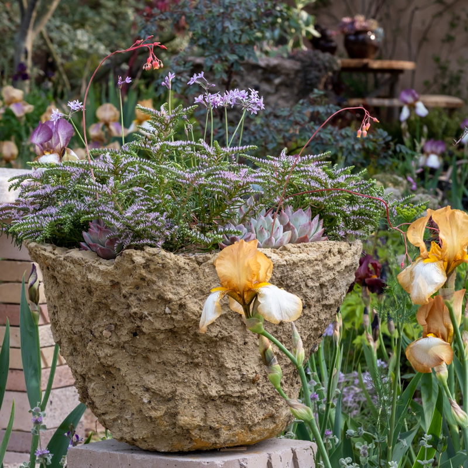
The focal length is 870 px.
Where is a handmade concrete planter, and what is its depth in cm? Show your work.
Pixel: (170, 349)
Edge pixels: (58, 342), (320, 337)
Span in pixels = √((320 - 58)² + (342 - 337)²) = 262 px
True span ≈ 36.1 cm
Distance from the camera = focal length × true span / span in pixels = 870 × 36.1 / 262 = 119.9 cm
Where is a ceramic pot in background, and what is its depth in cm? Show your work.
Pixel: (361, 44)
Edge pixels: (344, 43), (378, 45)
Span in pixels = √((378 - 344)² + (45 - 43)²) = 34 px
True span ≈ 18.4 cm
Distance from the camera = focal length × true span / span in pixels = 870 × 18.4 / 34 = 470.8 cm
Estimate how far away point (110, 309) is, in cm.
119.2
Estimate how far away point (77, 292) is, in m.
1.215
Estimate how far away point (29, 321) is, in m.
1.369
